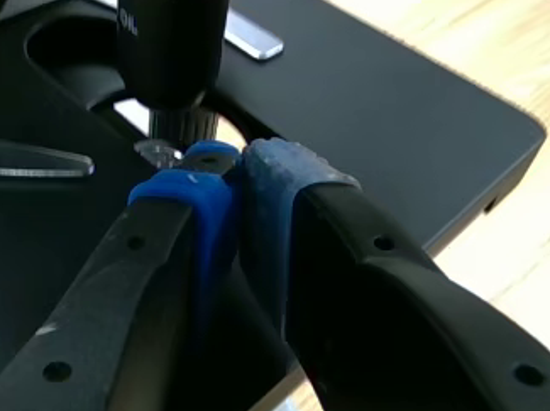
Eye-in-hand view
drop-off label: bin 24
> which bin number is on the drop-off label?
Bin 24.
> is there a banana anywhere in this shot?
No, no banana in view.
> Along the viewing direction, how far away is point <412, 51> (centimeters)?
Approx. 18.0 cm.
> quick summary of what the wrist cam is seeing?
Two black gripper fingers with blue tips are in front of a dark piece of equipment with a black cylindrical part marked with white letters, and a light wood-look surface shows behind.
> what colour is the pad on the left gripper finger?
The left finger's pad is bright blue.
